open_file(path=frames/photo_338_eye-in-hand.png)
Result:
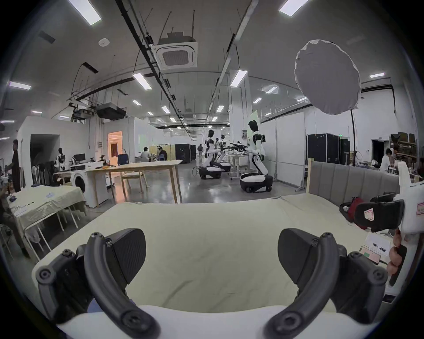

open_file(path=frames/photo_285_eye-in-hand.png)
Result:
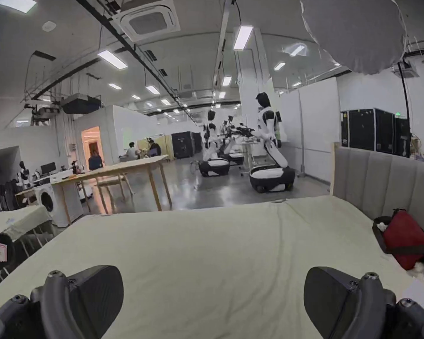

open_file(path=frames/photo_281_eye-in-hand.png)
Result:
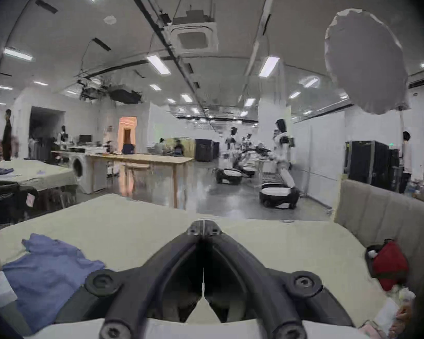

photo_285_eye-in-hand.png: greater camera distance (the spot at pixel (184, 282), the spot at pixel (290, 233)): the spot at pixel (290, 233)
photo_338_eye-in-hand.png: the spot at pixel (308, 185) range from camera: 1.10 m
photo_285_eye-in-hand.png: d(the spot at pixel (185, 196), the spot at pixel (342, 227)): 2.47 m
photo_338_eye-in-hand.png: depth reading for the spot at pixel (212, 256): 0.46 m
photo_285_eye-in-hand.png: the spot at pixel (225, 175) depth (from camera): 3.93 m
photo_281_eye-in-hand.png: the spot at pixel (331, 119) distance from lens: 2.05 m
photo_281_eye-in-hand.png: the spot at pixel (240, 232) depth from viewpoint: 0.82 m
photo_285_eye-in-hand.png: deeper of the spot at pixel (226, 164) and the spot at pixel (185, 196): the spot at pixel (226, 164)
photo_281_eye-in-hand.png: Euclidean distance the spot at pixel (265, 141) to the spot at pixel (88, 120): 8.30 m
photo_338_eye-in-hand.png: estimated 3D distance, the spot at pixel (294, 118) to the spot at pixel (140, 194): 4.02 m
